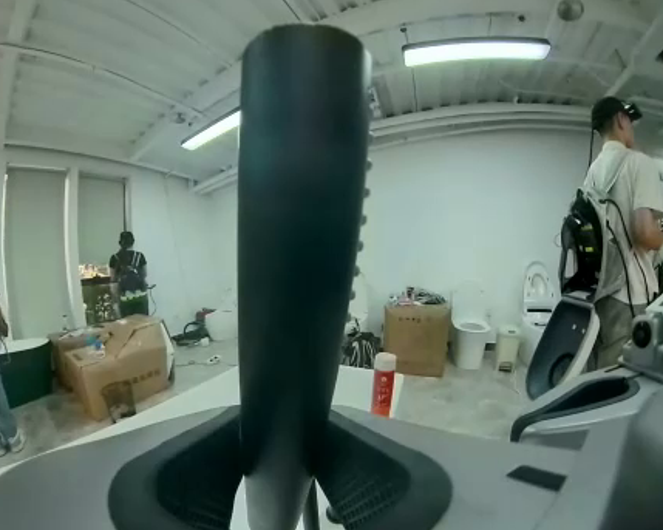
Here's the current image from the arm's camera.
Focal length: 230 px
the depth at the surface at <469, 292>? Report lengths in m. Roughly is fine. 2.5 m.
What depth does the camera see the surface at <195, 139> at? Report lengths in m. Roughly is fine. 2.2 m.
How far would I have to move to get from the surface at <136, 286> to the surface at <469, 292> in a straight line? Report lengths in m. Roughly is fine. 3.6 m.
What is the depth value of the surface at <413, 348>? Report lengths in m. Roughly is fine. 2.1 m.
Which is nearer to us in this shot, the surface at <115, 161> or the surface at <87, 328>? The surface at <87, 328>.
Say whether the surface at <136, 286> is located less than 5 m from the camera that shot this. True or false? True.
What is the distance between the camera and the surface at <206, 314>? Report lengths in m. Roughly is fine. 3.1 m.
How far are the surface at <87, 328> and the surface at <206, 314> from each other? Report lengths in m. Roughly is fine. 1.7 m.
